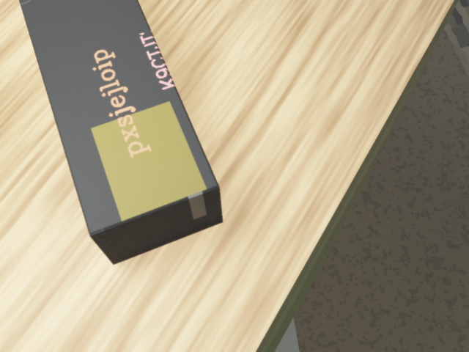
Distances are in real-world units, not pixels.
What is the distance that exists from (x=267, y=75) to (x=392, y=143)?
0.795 meters

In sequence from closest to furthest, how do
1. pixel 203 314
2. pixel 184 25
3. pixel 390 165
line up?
pixel 203 314 → pixel 184 25 → pixel 390 165

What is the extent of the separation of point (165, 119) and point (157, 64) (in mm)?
28

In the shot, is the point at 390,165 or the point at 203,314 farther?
the point at 390,165

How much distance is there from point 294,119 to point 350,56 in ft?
0.163

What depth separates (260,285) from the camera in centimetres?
21.6

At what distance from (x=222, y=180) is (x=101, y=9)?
0.096m

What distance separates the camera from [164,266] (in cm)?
22.0

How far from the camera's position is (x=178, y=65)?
267mm

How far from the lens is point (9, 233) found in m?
0.228

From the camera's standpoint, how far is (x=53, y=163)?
0.243 m

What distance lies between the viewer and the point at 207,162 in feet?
0.648

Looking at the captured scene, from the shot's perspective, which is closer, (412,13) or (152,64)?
(152,64)

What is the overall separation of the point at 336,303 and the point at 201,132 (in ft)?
2.266

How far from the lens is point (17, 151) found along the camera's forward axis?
0.246 meters

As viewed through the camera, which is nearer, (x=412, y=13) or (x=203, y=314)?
(x=203, y=314)

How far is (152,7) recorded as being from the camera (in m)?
0.285

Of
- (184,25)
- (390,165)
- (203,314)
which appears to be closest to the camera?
(203,314)

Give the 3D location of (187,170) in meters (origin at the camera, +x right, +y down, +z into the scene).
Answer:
(-0.018, -0.002, 0.196)

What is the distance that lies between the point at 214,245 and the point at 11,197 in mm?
97

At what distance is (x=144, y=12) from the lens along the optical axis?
11.14 inches

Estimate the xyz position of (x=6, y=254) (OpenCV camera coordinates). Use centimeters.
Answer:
(-10.0, 3.5, 22.4)

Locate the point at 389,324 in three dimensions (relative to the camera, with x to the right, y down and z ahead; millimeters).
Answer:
(259, 248, 852)
